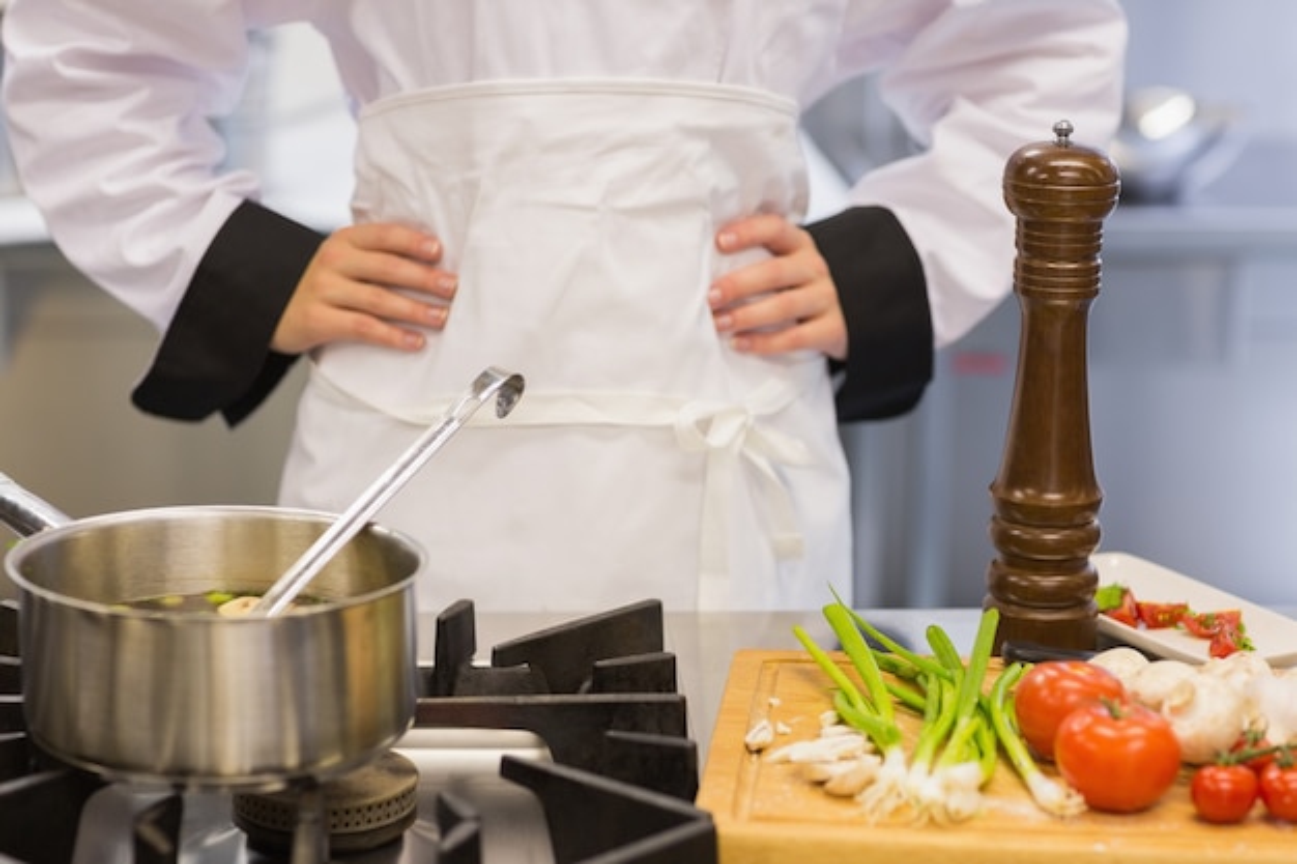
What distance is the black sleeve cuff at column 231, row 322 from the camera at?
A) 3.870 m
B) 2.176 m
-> B) 2.176 m
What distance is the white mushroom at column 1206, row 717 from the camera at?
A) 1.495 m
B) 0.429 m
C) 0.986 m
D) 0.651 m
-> A) 1.495 m
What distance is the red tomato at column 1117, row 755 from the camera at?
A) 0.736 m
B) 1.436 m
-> B) 1.436 m
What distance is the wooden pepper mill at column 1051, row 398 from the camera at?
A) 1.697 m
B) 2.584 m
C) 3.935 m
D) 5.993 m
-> A) 1.697 m
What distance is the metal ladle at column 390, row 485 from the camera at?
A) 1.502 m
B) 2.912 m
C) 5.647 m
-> A) 1.502 m
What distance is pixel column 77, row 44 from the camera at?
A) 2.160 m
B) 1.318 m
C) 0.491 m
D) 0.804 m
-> A) 2.160 m
